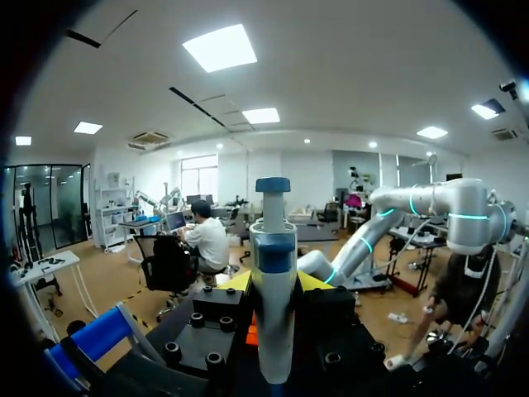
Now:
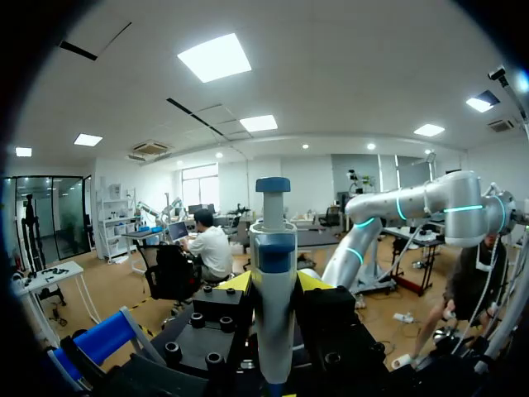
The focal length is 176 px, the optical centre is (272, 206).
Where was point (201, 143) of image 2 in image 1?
[202, 133]
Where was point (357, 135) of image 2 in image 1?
[359, 133]
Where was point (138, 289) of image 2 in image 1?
[134, 280]
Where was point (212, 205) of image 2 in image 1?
[210, 196]
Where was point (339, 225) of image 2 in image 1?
[337, 221]
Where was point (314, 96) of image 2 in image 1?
[319, 91]
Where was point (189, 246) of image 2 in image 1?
[186, 237]
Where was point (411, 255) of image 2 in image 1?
[407, 255]
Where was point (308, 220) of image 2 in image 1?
[307, 215]
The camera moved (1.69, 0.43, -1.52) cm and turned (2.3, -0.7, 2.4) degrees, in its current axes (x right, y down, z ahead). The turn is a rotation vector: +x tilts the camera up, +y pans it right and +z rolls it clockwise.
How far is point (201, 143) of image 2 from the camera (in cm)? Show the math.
Same point in image 1: (202, 133)
Lens distortion: too large to triangulate
Depth ~ 374.6 cm
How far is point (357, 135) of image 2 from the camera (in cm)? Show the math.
Same point in image 1: (359, 133)
Lens distortion: too large to triangulate
Depth ~ 339.6 cm
